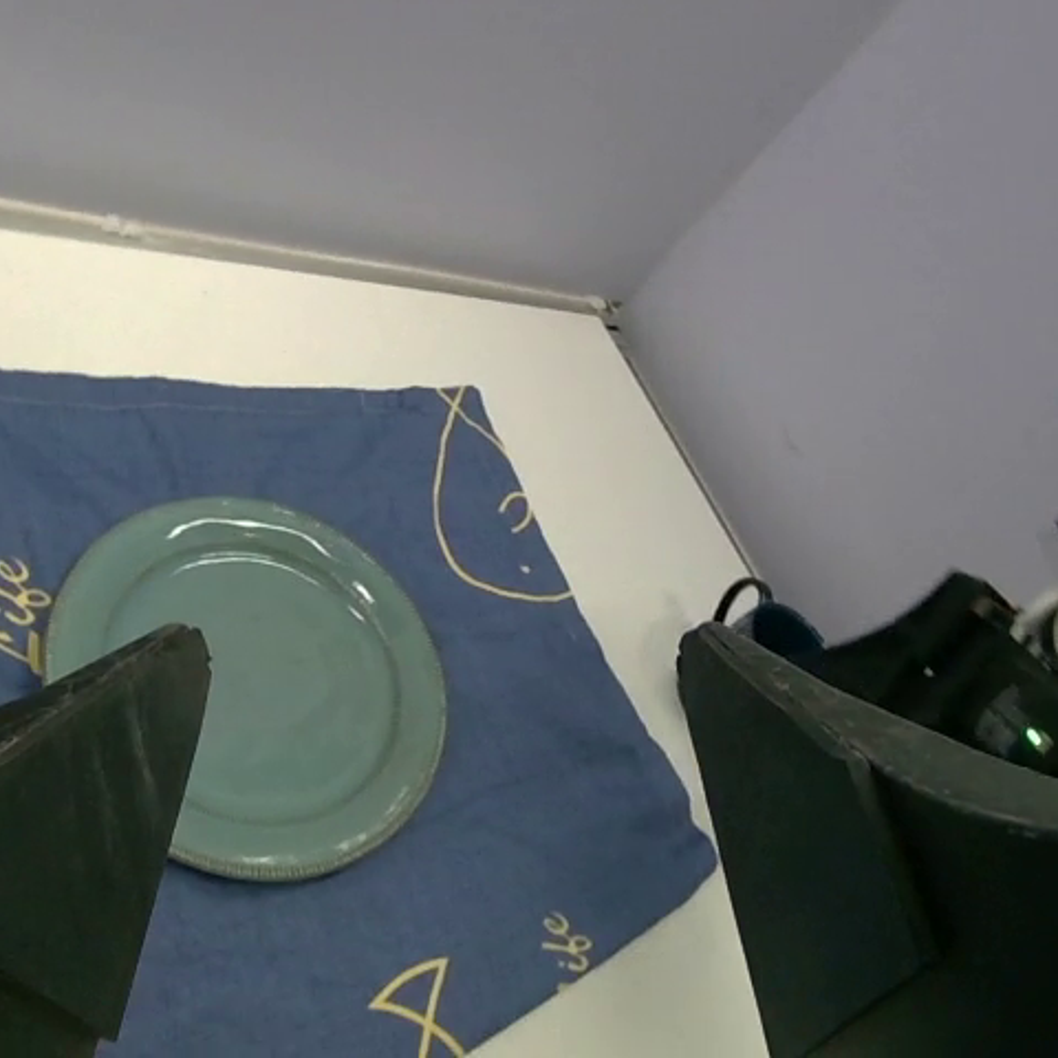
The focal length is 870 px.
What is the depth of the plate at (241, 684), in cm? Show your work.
True span ≈ 22.0 cm
Edge pixels: (137, 513), (375, 847)
Apparent span = sqrt((375 - 137)^2 + (847 - 513)^2) = 410 px
Distance from the camera = focal length * true span / apparent span = 870 * 22.0 / 410 = 46.7 cm
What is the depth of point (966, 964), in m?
0.066
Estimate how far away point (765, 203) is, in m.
0.837
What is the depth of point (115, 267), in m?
0.584
